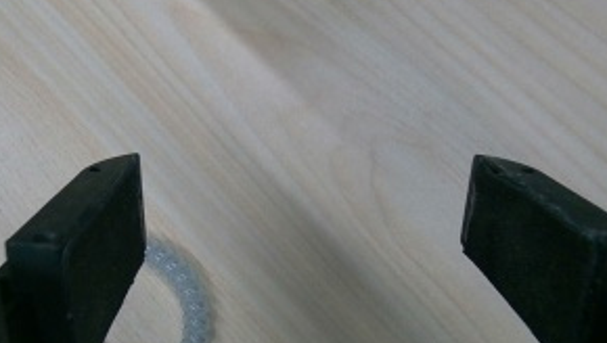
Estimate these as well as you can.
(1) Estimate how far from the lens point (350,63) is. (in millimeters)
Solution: ~162 mm
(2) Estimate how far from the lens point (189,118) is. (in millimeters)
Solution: ~155 mm
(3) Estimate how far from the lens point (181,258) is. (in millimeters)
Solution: ~146 mm
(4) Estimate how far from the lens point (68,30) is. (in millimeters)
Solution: ~157 mm
